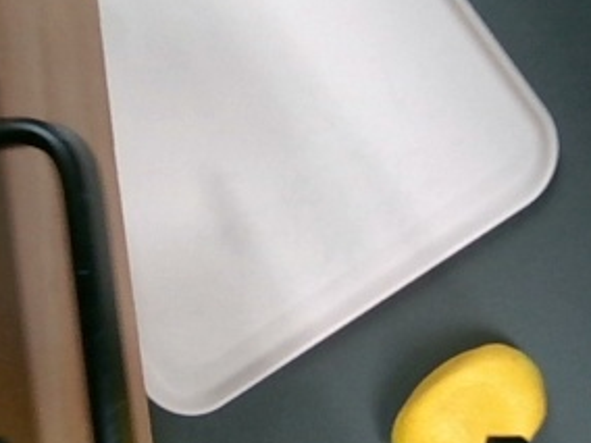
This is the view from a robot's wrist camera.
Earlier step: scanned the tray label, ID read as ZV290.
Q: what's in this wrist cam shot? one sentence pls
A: A white tray with rounded corners and a yellow rounded object lie on a dark grey surface, with a wooden piece with a black bar handle along the left side.
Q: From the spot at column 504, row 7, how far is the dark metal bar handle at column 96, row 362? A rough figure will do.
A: 327 mm
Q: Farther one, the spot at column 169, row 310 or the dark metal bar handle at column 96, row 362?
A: the spot at column 169, row 310
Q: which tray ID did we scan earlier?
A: ZV290
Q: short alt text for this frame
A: White tray, yellow object, black handle
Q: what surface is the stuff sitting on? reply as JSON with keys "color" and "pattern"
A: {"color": "dark grey", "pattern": "plain"}
